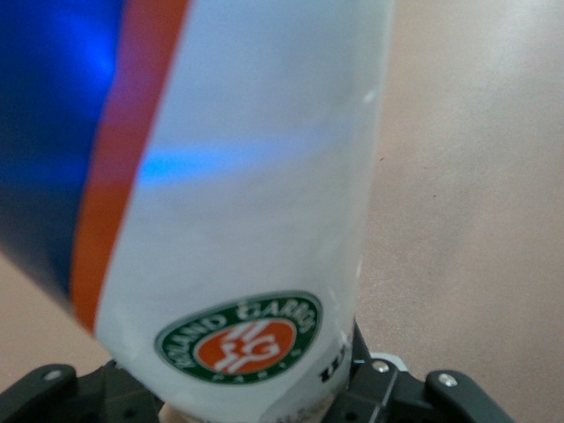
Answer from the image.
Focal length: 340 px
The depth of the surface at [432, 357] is 16.7 cm.
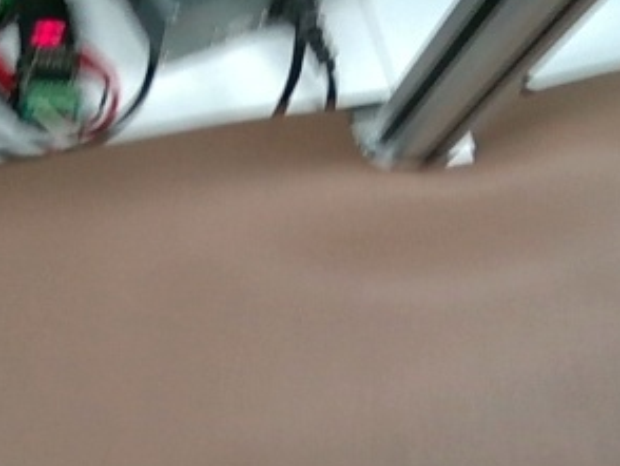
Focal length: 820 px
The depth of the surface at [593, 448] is 49.7 cm.
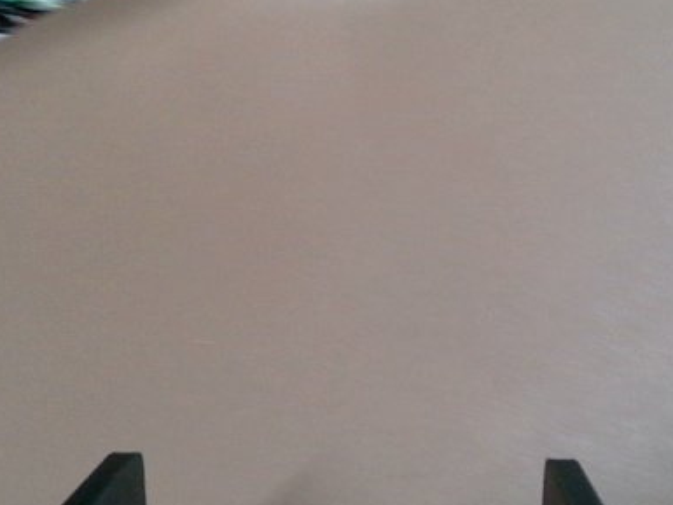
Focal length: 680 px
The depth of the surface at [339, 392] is 23.2 cm.
